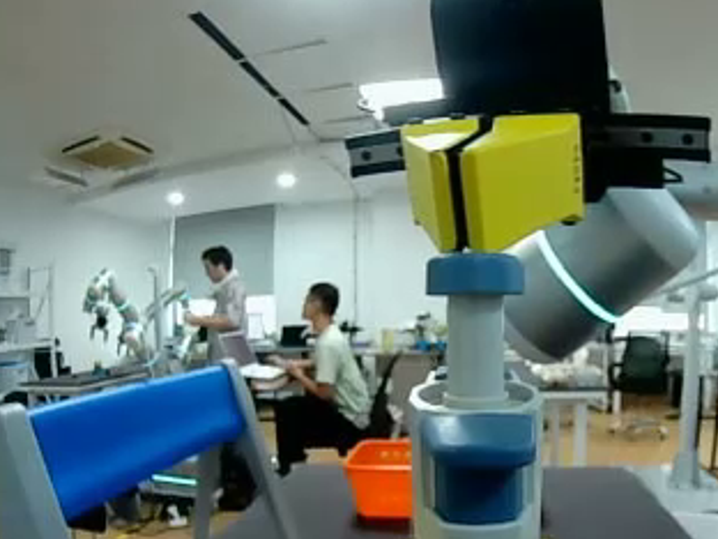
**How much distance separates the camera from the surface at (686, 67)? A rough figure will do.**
2.4 m

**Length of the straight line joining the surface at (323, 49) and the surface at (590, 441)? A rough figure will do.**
3.6 m

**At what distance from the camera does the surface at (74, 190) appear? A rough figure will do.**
4.6 m

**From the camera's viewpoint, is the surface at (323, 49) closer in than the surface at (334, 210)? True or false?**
true

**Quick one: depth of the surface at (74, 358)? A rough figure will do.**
4.7 m

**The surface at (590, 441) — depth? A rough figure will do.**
3.6 m

